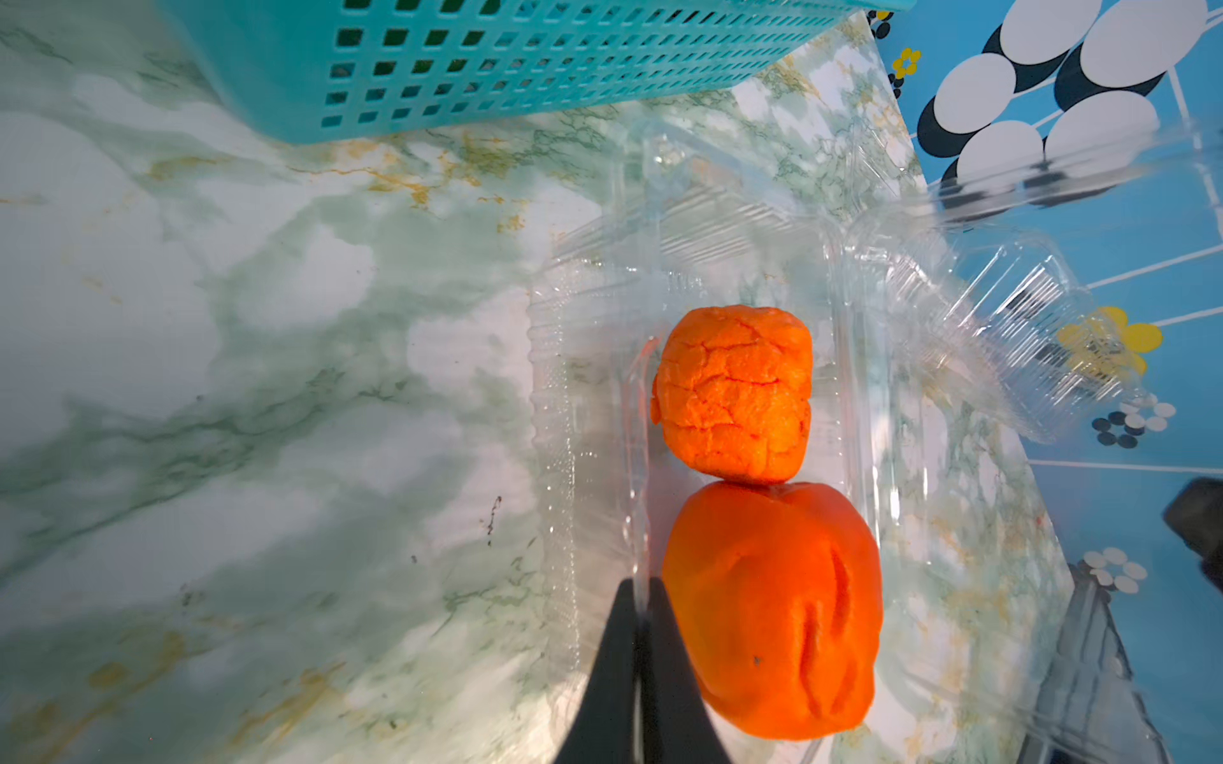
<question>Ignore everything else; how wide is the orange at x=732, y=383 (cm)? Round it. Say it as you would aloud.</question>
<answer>five centimetres</answer>
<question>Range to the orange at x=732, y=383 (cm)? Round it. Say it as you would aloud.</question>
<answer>fifteen centimetres</answer>
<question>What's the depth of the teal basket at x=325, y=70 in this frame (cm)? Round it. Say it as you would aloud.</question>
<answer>eleven centimetres</answer>
